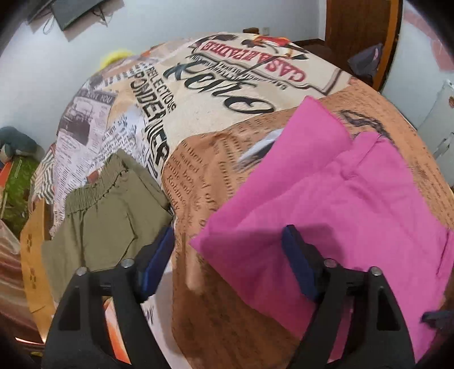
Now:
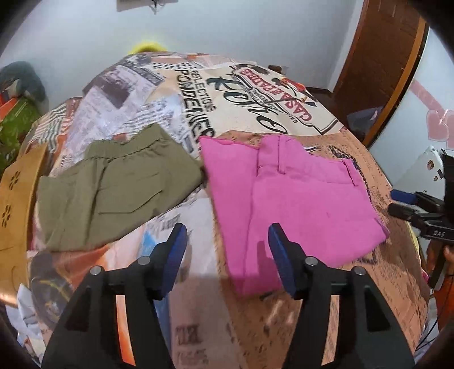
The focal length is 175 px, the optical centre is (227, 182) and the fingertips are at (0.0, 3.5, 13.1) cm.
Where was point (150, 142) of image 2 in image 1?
[114, 179]
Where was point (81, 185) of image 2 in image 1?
[69, 246]
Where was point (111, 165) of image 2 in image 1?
[87, 217]
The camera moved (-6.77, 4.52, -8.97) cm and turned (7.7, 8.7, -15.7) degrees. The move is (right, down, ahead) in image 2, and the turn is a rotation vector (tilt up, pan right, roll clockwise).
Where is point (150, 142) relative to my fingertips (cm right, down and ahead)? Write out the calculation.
Same point in image 1: (114, 179)
Lens distortion: too large to triangulate
Estimated depth: about 30.2 cm
Right of the camera: about -14.7 cm
Down from the camera: about -7.6 cm
From the fingertips = (right, down, depth) - fingertips = (-14.7, -7.6, 30.2) - (0.0, 3.5, 13.1) = (-14.7, -11.1, 17.1) cm
Is that point where the fingertips would close? no
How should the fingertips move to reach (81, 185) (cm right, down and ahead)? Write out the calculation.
Same point in image 1: (69, 246)
Lens distortion: too large to triangulate
Estimated depth: about 22.2 cm
Right of the camera: about -25.1 cm
Down from the camera: about 0.5 cm
From the fingertips = (right, down, depth) - fingertips = (-25.1, 0.5, 22.2) - (0.0, 3.5, 13.1) = (-25.1, -3.0, 9.1) cm
Is that point where the fingertips would close? no
